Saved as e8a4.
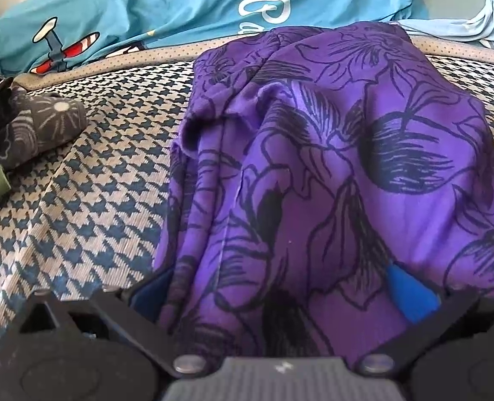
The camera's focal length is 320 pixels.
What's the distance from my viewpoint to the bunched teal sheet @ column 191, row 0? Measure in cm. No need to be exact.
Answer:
40 cm
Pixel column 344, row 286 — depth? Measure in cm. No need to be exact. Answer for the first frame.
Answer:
13 cm
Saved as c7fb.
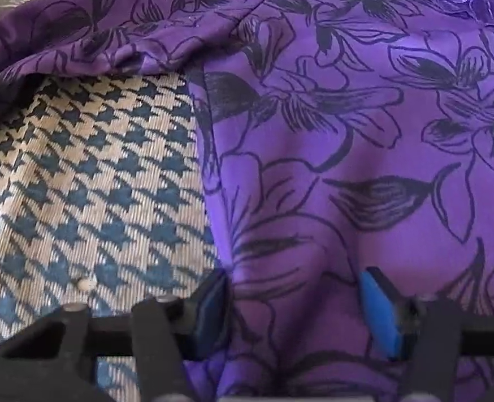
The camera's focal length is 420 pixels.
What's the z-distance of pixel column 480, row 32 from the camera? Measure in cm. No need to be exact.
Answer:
25 cm
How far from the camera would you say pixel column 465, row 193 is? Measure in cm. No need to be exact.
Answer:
18 cm
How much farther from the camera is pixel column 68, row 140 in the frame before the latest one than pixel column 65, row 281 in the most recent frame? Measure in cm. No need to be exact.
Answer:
10 cm
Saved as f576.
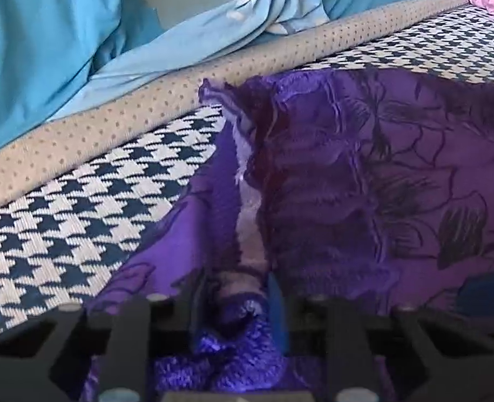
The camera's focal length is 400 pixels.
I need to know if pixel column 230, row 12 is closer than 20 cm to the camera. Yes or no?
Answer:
no
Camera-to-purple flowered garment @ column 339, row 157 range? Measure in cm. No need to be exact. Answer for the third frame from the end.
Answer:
17 cm
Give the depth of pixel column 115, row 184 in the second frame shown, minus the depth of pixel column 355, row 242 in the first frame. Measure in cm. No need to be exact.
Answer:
7 cm
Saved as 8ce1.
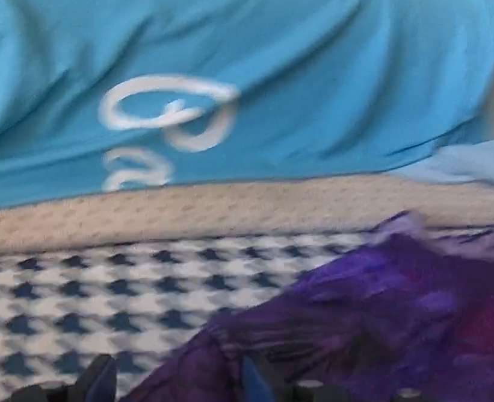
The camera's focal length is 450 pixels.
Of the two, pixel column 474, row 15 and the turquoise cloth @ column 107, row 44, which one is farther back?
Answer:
pixel column 474, row 15
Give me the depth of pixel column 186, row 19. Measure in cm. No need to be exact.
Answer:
24 cm
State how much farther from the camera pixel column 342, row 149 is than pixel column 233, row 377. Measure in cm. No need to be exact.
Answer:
14 cm
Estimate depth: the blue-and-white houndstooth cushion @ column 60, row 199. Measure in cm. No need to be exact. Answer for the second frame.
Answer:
20 cm
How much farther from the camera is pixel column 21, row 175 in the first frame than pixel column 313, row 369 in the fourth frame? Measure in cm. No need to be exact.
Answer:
9 cm
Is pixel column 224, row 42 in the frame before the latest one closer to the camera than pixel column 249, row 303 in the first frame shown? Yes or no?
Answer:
no
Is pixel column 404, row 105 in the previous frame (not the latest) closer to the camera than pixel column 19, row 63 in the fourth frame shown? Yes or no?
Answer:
no
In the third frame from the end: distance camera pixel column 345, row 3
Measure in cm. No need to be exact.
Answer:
29 cm
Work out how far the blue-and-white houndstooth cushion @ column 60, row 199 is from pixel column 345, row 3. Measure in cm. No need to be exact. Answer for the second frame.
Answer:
24 cm
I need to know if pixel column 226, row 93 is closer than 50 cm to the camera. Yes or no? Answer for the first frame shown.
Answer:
yes
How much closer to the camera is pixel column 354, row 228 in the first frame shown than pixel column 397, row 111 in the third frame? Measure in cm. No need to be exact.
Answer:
12 cm
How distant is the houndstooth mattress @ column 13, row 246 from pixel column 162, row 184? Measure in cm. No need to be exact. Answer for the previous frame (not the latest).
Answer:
10 cm
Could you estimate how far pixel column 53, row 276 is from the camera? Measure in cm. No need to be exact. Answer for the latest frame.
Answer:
21 cm
